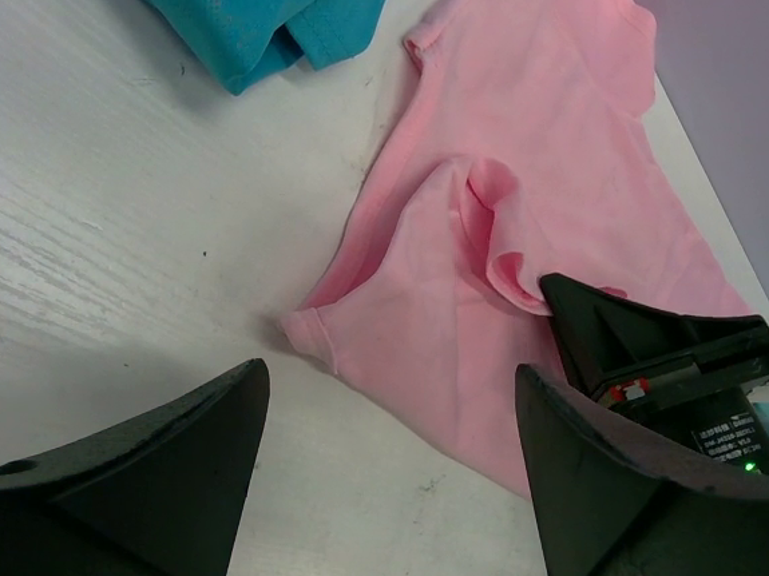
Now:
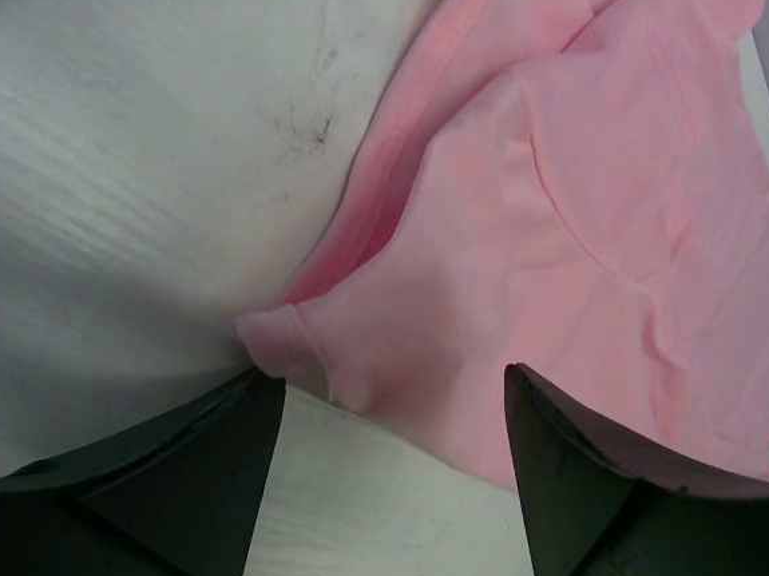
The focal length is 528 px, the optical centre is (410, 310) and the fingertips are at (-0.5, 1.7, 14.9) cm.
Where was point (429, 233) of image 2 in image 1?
[403, 269]
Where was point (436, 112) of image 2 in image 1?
[404, 188]
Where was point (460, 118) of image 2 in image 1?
[420, 193]
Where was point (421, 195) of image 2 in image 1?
[398, 244]
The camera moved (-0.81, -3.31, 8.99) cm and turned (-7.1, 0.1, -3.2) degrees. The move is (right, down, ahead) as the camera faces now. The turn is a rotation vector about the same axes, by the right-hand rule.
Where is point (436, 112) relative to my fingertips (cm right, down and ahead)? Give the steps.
Match in image 1: (404, 188)
Lens distortion: small
With the camera's turn undone = (404, 188) rotated by (7.1, -0.1, 3.2) degrees = (412, 117)
Shift in x = 412 - 436 = -24 px
Pixels from centre = 412 - 410 = 2 px
Depth = (focal length * move right - pixels from centre * move ahead) / shift = (528 * (-0.81) - 2 * 8.99) / (-24) = (-427.68 - 17.98) / (-24) = -445.66 / (-24) = 18.6 cm
Right of the camera = (x - centre x) * depth / focal length = (436 - 410) * 18.6 / 528 = 0.9 cm
Down from the camera = (y - centre y) * depth / focal length = (112 - 310) * 18.6 / 528 = -7.0 cm
Offset = (right, down, depth) - fingertips = (0.9, -7.0, 18.6) - (-0.5, 1.7, 14.9) = (1.4, -8.7, 3.7) cm
Would closing now pinch that exact spot? no
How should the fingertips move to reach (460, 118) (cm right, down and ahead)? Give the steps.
Match in image 1: (420, 193)
Lens distortion: small
With the camera's turn undone = (420, 193) rotated by (7.1, -0.1, 3.2) degrees = (428, 123)
Shift in x = 428 - 460 = -32 px
Pixels from centre = 428 - 410 = 18 px
Depth = (focal length * move right - pixels from centre * move ahead) / shift = (528 * (-0.81) - 18 * 8.99) / (-32) = (-427.68 - 161.82) / (-32) = -589.5 / (-32) = 18.4 cm
Right of the camera = (x - centre x) * depth / focal length = (460 - 410) * 18.4 / 528 = 1.7 cm
Down from the camera = (y - centre y) * depth / focal length = (118 - 310) * 18.4 / 528 = -6.7 cm
Offset = (right, down, depth) - fingertips = (1.7, -6.7, 18.4) - (-0.5, 1.7, 14.9) = (2.2, -8.4, 3.5) cm
Would closing now pinch that exact spot? no
